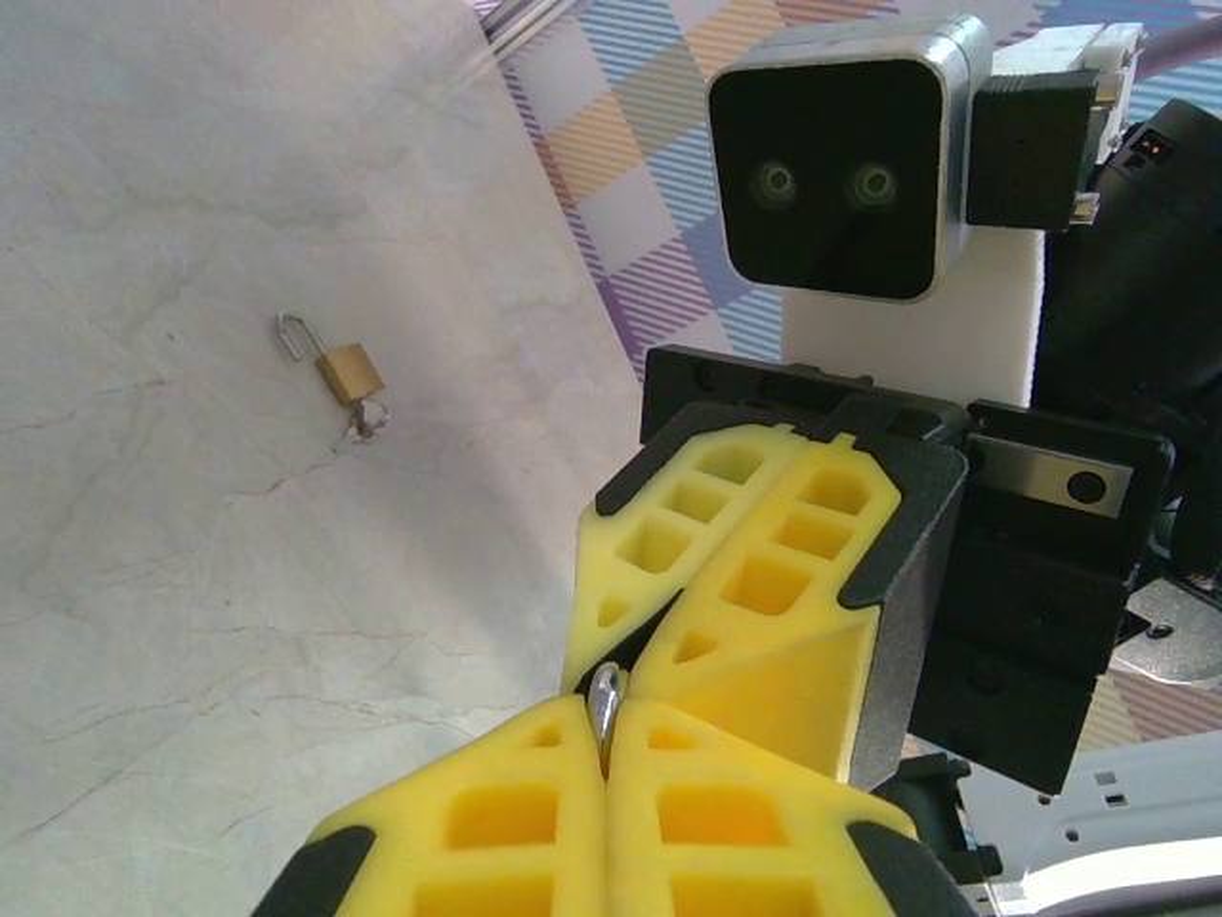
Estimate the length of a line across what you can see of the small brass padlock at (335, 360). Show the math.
True size ≈ 5.1 cm
Opposite edges: (287, 314), (371, 394)
Size in the image = √((371 - 287)² + (394 - 314)²) = 116 px
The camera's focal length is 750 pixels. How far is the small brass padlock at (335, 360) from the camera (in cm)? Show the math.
Distance = focal length · true size / size in the image = 750 · 5.1 / 116 = 33.0 cm
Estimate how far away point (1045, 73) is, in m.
0.117
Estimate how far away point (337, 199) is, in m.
0.404
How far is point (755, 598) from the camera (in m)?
0.107
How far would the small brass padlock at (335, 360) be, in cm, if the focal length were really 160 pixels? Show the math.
Distance = focal length · true size / size in the image = 160 · 5.1 / 116 = 7.0 cm
